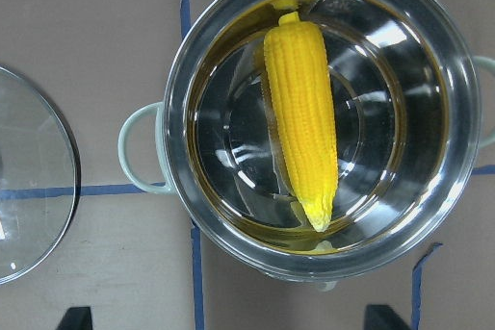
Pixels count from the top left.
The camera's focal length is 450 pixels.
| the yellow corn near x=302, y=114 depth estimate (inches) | 14.6 |
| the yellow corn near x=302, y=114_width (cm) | 4.7 |
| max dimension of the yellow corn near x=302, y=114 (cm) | 18.7 |
